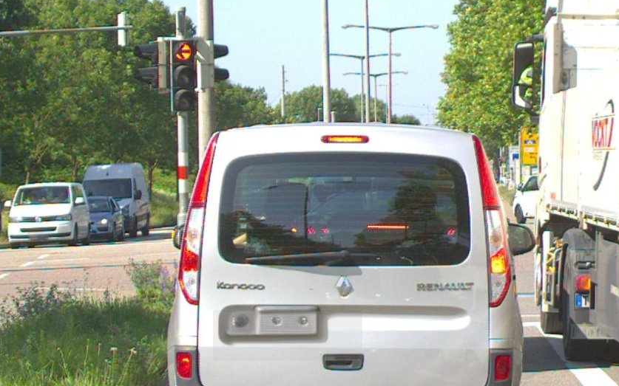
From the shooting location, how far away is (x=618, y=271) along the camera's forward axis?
64.0 ft

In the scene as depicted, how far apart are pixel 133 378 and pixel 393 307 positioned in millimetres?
4151

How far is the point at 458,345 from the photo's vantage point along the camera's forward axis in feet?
39.8

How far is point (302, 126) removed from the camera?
12679 mm

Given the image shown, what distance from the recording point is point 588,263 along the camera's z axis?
2155cm

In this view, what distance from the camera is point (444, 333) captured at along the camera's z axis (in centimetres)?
1217

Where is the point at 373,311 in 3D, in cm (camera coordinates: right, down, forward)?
(30, 57, 1213)

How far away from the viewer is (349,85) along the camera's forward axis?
67633mm

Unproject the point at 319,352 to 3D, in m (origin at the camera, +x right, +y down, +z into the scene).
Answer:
(0.05, 0.76, 12.14)

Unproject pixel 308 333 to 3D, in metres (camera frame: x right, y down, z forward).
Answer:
(0.00, 0.68, 12.31)

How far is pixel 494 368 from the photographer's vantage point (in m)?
12.2

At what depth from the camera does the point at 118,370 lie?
16.4 m

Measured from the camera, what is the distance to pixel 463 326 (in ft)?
39.9
